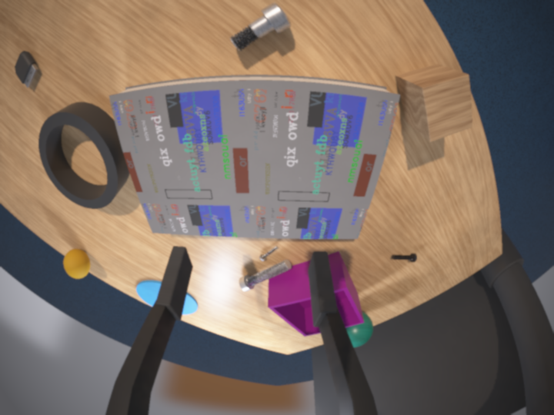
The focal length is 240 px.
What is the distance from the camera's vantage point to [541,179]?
0.962 metres

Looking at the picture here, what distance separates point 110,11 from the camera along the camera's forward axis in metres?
0.099

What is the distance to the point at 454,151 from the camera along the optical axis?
172 mm

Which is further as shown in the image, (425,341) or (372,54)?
(425,341)

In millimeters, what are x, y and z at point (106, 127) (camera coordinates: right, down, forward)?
(-131, -62, 146)

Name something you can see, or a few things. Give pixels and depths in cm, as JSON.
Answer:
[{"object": "tray", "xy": [298, 290], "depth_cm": 24.0}, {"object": "bolt", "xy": [266, 254], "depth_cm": 24.9}, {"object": "block", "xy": [436, 101], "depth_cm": 11.2}, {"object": "book", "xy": [255, 154], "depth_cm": 15.5}]

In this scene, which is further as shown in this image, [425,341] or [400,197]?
[425,341]

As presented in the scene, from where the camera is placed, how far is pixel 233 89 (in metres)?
0.127

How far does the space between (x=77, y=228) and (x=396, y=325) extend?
2.087ft

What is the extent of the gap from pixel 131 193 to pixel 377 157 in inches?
8.51

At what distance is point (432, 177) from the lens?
0.625 ft

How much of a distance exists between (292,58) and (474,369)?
1.850 ft

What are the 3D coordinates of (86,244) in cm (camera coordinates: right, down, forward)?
(-26.2, 5.1, 25.7)

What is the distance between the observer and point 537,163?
88.8 cm

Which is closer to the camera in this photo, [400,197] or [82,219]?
[400,197]

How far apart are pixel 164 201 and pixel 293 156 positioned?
10.9 centimetres

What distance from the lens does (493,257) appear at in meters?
0.286

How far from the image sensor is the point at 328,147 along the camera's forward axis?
0.498 ft
